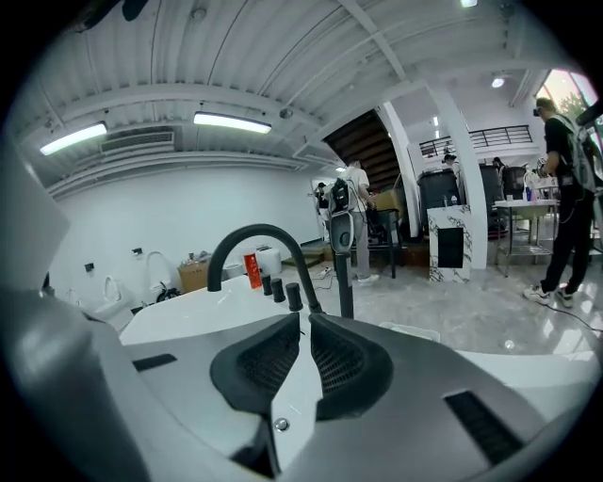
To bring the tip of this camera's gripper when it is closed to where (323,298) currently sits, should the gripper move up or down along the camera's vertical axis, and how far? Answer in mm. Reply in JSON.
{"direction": "down", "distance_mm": 713}

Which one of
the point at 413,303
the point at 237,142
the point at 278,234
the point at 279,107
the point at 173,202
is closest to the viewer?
the point at 278,234

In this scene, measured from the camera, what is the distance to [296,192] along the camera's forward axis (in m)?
4.518

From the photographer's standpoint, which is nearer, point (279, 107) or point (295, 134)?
point (279, 107)

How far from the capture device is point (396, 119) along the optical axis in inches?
96.66

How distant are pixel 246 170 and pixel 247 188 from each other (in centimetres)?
51.0

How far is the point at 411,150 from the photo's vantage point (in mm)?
2578

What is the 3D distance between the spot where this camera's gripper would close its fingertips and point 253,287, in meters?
0.712

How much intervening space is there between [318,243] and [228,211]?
2778 mm

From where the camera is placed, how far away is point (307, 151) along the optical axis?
3.671 metres

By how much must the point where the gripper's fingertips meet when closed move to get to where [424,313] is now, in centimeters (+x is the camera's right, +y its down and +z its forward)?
(112.6, 62.2, 88.8)

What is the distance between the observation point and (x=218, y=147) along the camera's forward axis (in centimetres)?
278.2

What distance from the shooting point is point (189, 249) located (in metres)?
2.596

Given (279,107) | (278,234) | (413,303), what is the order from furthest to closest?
1. (279,107)
2. (413,303)
3. (278,234)

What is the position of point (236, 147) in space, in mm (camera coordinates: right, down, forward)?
(-1650, -2321, 3021)

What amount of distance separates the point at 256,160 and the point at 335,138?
2.083 meters

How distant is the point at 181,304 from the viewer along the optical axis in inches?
26.49

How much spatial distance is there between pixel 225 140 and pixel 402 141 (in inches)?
153.34

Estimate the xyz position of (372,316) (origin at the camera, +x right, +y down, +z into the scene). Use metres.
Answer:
(0.663, 0.733, 1.188)

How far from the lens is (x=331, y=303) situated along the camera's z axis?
161.8 cm

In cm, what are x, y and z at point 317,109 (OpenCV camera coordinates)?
(30.5, -266.2, 230.7)

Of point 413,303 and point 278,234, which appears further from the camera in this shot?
point 413,303

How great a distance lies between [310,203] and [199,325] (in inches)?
187.62

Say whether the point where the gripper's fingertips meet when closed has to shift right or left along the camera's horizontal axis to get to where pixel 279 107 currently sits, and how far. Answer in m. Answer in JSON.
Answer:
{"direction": "left", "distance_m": 0.407}

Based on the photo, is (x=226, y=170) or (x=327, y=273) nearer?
(x=327, y=273)

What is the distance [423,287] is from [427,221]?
1205 mm

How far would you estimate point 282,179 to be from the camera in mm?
4169
